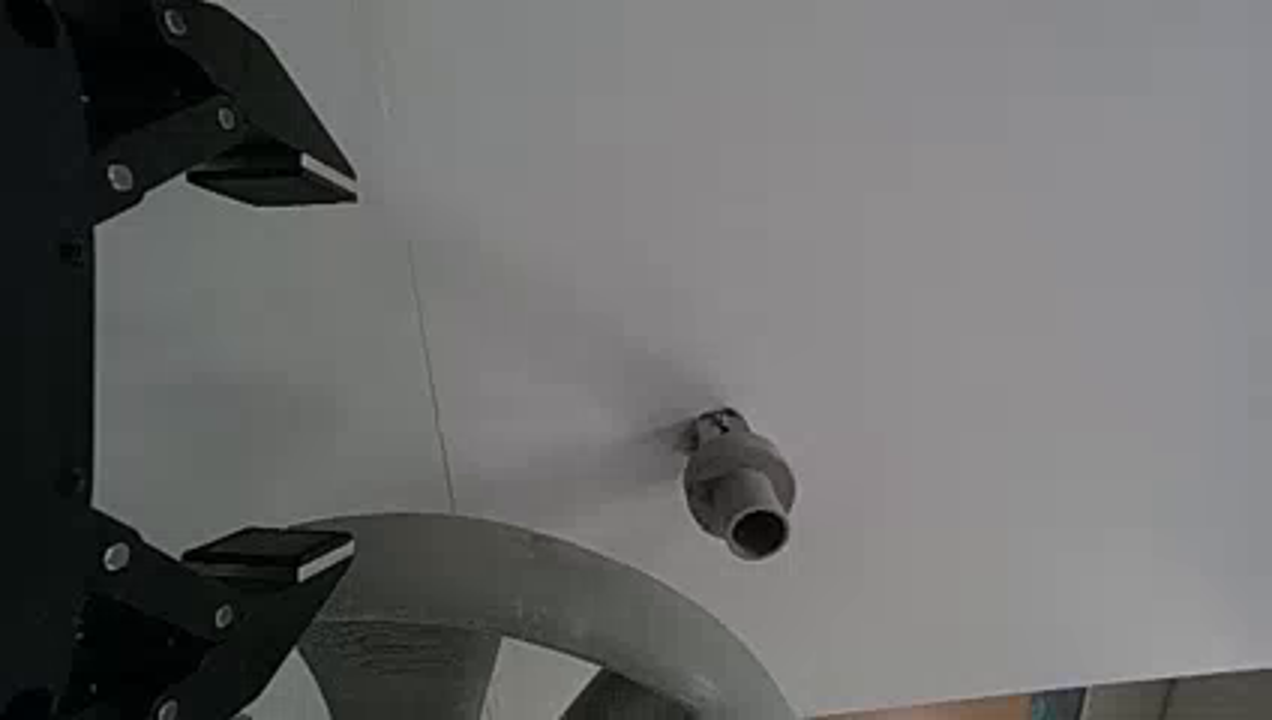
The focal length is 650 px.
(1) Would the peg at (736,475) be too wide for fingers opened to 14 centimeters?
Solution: Nope.
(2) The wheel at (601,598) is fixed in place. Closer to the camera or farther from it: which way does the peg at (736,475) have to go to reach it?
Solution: Closer.
